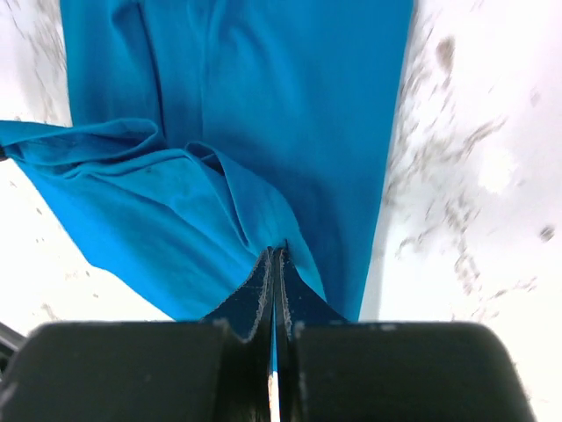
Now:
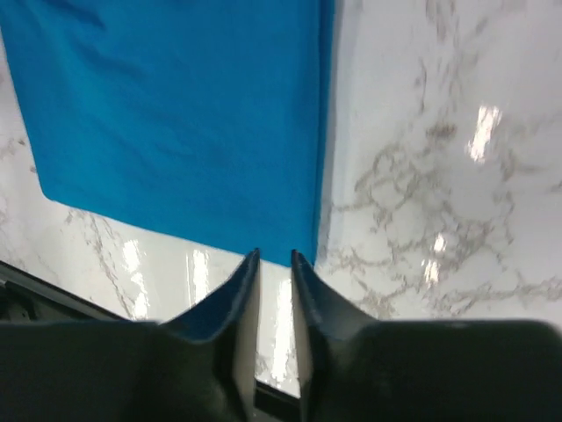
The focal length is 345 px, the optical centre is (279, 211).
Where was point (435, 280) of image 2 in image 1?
out of view
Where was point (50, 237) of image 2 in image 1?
hidden
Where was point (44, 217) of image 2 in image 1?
hidden
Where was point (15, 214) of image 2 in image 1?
hidden
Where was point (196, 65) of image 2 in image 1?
hidden
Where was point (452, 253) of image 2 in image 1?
out of view
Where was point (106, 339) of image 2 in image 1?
on the gripper
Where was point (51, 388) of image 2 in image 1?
on the gripper
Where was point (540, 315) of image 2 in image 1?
out of view
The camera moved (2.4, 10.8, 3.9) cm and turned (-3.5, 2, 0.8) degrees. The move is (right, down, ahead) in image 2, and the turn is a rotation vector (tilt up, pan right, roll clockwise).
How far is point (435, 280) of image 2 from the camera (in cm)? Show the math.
Match in image 1: out of view, so can't triangulate
Estimated depth ≈ 19.4 cm
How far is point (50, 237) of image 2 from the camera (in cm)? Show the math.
Match in image 1: hidden, so can't triangulate
Estimated depth ≈ 34.6 cm
